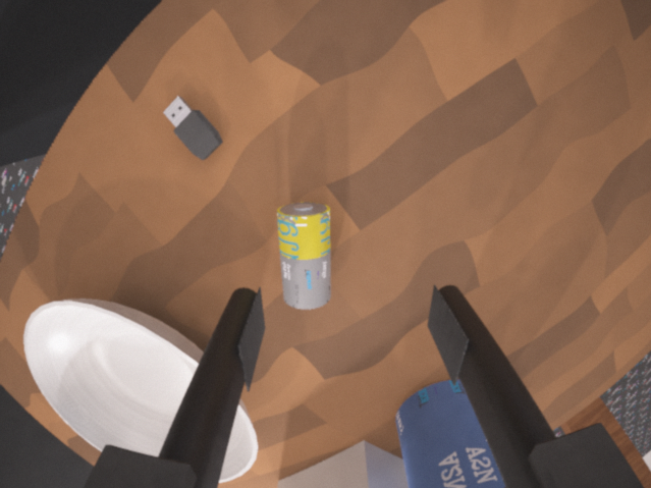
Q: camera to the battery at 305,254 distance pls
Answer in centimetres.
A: 15.5 centimetres
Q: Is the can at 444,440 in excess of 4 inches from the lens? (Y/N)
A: Y
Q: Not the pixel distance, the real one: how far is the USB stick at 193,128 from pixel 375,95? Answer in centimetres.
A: 9.3 centimetres
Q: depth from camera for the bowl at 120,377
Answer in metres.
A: 0.221 metres
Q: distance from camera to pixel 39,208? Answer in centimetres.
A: 17.0 centimetres
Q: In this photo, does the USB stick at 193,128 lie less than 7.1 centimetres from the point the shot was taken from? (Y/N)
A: N
